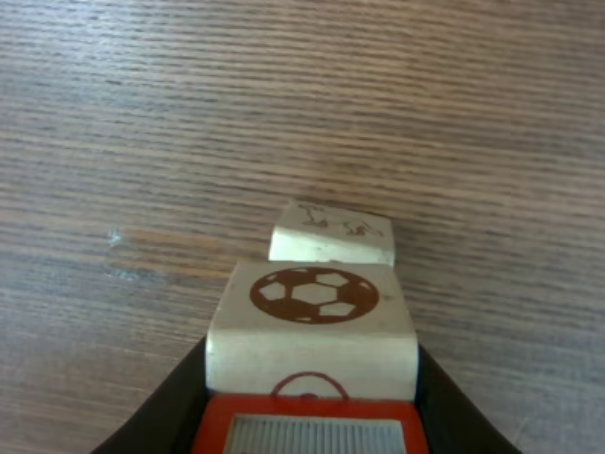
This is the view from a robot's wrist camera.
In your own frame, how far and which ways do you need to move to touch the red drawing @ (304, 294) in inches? 0.0 to the left, 0.6 up, 0.0 back
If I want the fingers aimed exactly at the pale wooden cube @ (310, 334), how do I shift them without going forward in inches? 0.0 to the right, 0.7 up
